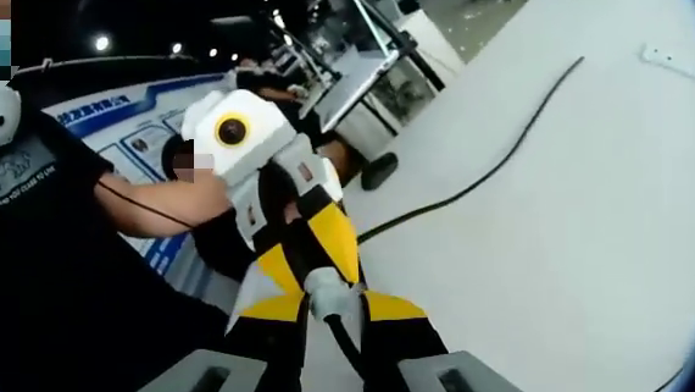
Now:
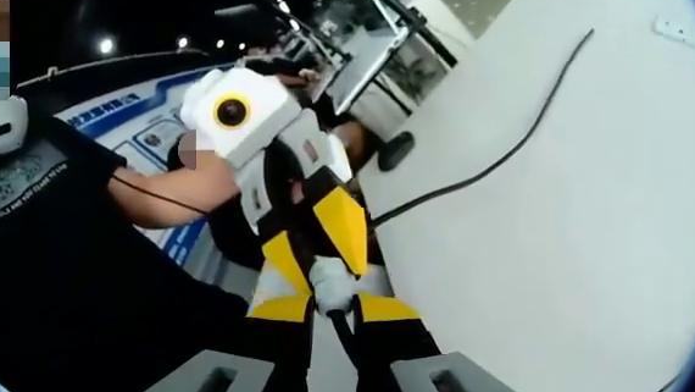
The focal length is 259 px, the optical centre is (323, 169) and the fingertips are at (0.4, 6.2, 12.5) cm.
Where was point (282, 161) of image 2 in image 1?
[277, 181]
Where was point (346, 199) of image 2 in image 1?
[339, 215]
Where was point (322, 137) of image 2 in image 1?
[316, 159]
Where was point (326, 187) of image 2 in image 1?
[320, 204]
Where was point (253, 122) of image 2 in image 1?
[251, 142]
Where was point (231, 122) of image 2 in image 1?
[230, 141]
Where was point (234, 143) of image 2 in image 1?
[232, 162]
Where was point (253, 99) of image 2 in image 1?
[252, 120]
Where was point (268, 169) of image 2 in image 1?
[263, 188]
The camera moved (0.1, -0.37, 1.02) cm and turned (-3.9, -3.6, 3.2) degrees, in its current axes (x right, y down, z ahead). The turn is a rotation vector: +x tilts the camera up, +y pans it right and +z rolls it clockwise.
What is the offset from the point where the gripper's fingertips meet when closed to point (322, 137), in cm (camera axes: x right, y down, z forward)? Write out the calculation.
Same point in image 1: (316, 159)
Lens distortion: small
Corrected for the turn = (316, 159) rotated by (3.9, 3.6, -3.2) degrees = (331, 141)
Disparity in x = 331 - 322 = 9 px, too small to triangulate
Depth by eye ≈ 17.5 cm
Right of the camera = (x - centre x) × depth / focal length = (322 - 323) × 17.5 / 259 = -0.1 cm
Down from the camera = (y - centre y) × depth / focal length = (137 - 169) × 17.5 / 259 = -2.2 cm
Offset = (right, down, depth) - fingertips = (-0.1, -2.2, 17.5) - (0.4, 6.2, 12.5) = (-0.5, -8.4, 5.0) cm
Would closing now pinch that exact spot? no
